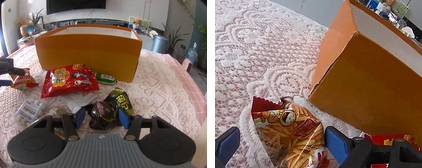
What is the distance between the camera and the orange box @ (382, 91) in cm? Just the number.
21.6
How much is the distance from the spot at pixel (251, 162) to the orange box @ (382, 91) in cm? Just the number.
16.3
Camera distance of the spot at pixel (377, 97) in cm? Just the number.
22.3
What's the distance from my viewpoint to the spot at pixel (251, 162) in cm? Just the number.
15.3
Tell me which of the spot at pixel (294, 124) and the spot at pixel (365, 82) sits nearer to the lens.
spot at pixel (294, 124)
Compute the depth difference, the spot at pixel (367, 106) minus the spot at pixel (281, 127). In cm, please. Just the number.
10.2
how far is the spot at pixel (230, 66) from the spot at pixel (294, 124) in real life
In cm, please. Just the number.
13.7
